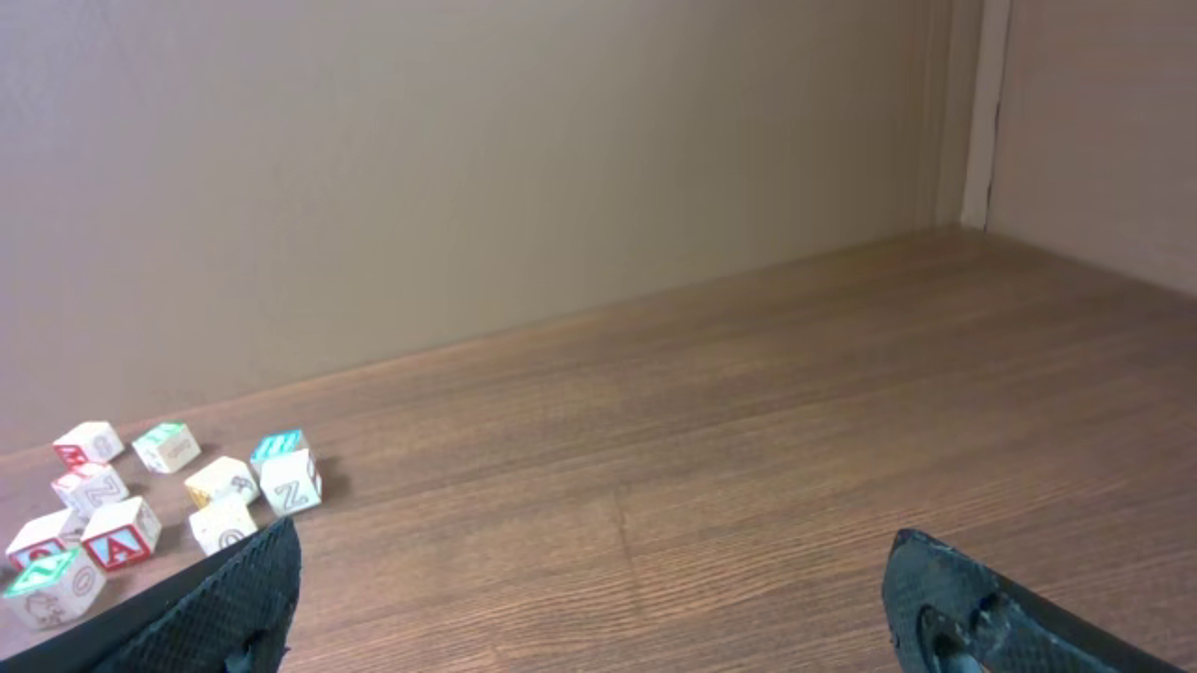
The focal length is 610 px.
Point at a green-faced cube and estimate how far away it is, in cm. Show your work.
Pixel: (169, 447)
Edges: (154, 429), (180, 468)
Apparent size = √((180 − 154)² + (468 − 429)²) = 47 px
Real size ≈ 3.8 cm
Depth = focal length × real size ÷ apparent size = 610 × 3.8 ÷ 47 = 49.3 cm
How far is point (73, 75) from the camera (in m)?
0.48
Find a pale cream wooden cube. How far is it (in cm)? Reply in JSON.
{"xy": [221, 524], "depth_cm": 37.8}
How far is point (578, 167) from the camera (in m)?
0.59
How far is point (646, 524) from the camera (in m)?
0.35
